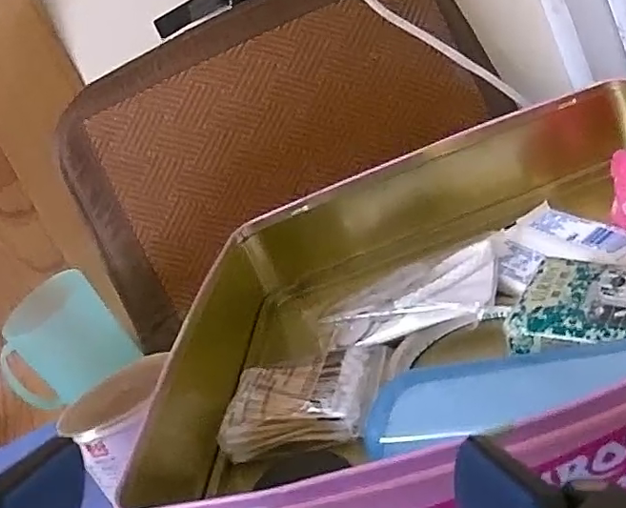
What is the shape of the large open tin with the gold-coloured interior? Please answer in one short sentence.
The tin is rectangular with rounded corners.
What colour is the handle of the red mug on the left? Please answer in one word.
Turquoise; the mug itself is turquoise, not red.
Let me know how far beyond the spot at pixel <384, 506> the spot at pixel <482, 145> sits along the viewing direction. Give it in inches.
approx. 10.2 inches
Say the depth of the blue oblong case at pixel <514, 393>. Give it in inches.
approx. 10.5 inches
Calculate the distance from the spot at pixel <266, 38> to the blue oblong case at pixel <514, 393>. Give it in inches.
approx. 14.9 inches
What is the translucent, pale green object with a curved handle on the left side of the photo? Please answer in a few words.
A plastic mug.
